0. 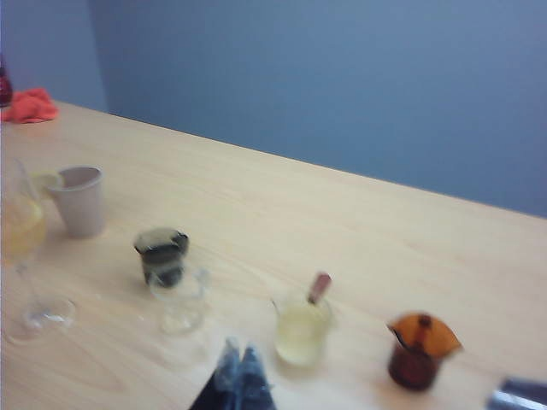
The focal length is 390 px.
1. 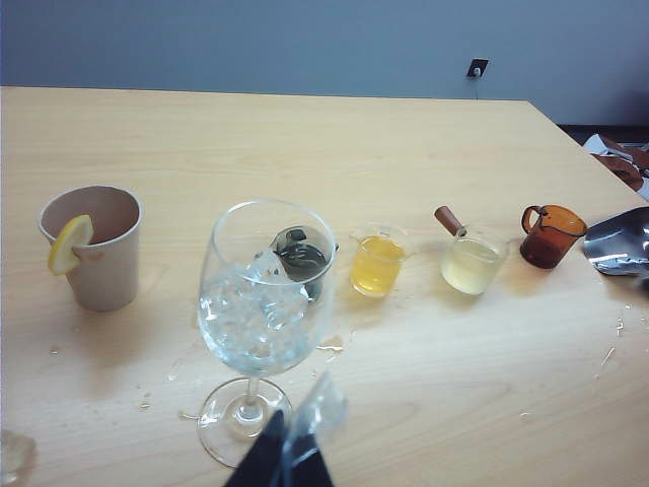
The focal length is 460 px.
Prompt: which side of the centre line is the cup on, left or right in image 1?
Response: right

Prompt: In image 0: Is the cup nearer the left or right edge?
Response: left

